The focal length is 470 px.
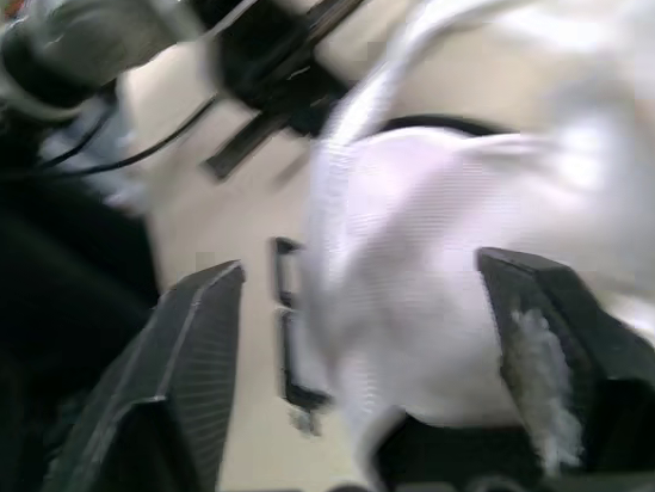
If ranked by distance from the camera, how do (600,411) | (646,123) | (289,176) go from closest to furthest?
(600,411)
(646,123)
(289,176)

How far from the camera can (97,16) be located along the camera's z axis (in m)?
0.218

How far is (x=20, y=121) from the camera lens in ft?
0.926

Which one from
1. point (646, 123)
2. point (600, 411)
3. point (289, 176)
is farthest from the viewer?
point (289, 176)

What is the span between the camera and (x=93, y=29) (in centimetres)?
22.3

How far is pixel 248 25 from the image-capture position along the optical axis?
18.4cm

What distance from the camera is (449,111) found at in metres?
0.205

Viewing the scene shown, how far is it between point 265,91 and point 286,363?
11.1 cm

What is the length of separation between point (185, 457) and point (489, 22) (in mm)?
220

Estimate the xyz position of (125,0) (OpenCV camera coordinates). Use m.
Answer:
(-0.094, -0.114, 0.211)

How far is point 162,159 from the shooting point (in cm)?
31.8

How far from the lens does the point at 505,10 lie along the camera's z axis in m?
0.203

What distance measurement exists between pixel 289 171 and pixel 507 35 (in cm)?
12.2

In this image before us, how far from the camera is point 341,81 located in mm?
210

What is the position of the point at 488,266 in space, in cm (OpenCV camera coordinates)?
(3.4, 0.4, 9.6)

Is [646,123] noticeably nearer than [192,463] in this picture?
No

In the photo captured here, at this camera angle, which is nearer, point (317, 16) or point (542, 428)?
point (542, 428)

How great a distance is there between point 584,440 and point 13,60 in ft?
1.023

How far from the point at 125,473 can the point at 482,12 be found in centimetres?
22.3

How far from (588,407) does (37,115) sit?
31.9 cm

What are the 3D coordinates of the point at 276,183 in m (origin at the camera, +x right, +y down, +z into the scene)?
(-0.027, -0.033, 0.243)

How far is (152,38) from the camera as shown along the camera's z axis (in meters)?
0.232
